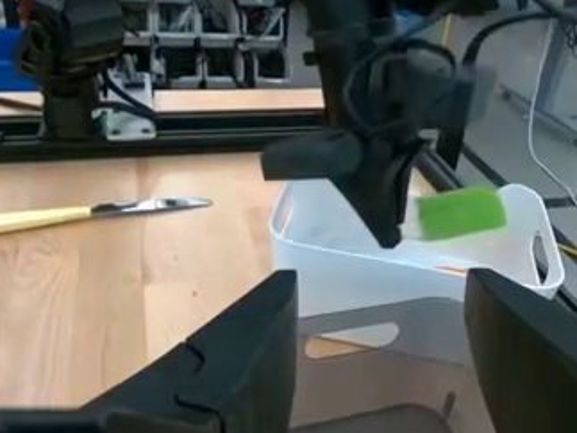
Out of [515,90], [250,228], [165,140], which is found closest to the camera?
[250,228]

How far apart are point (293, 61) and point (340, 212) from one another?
2006mm

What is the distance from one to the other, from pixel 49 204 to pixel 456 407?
37.6 centimetres

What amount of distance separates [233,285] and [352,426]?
0.484 feet

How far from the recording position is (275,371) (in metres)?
0.083

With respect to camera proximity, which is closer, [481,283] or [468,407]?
[481,283]

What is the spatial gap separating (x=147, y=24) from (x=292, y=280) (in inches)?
87.65

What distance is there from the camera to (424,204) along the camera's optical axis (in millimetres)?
419

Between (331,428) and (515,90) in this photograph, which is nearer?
(331,428)

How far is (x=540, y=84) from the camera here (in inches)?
108.85

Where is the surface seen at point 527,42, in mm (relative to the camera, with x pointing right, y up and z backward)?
(1624, 1181, -3777)

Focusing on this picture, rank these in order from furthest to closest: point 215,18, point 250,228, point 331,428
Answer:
point 215,18
point 250,228
point 331,428

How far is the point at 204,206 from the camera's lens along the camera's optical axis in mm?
534

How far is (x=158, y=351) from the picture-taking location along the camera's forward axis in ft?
1.269

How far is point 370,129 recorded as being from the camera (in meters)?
0.330

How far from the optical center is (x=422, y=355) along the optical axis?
349 millimetres

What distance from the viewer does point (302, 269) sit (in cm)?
34.1

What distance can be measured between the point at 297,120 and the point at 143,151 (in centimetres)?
18.0

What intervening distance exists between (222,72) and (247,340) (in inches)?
91.53

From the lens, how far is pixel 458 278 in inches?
12.78

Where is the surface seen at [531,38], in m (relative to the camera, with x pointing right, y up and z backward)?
(1.670, 1.221, -3.823)

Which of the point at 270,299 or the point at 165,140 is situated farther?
the point at 165,140

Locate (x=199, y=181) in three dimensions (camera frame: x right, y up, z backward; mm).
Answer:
(-86, 34, -570)
